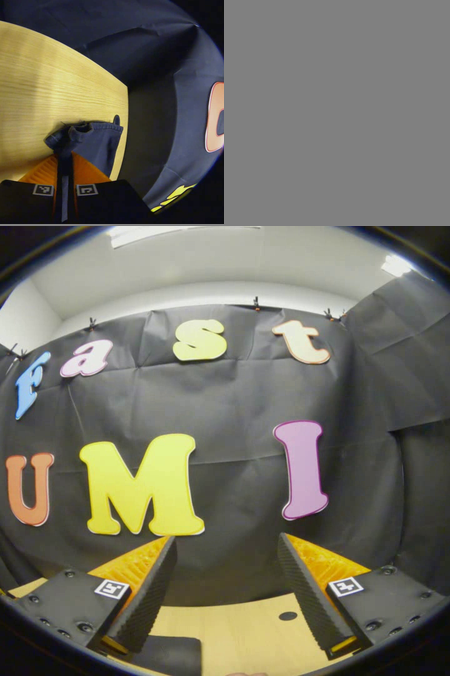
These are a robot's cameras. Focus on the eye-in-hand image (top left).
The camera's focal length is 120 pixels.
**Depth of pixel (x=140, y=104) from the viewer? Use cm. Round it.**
54 cm

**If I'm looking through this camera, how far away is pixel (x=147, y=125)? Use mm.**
508 mm

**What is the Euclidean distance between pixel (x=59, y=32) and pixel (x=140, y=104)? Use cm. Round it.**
58 cm

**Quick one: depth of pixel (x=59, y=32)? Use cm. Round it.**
42 cm

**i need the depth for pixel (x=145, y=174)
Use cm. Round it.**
47 cm

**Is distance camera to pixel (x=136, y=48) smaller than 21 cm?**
no

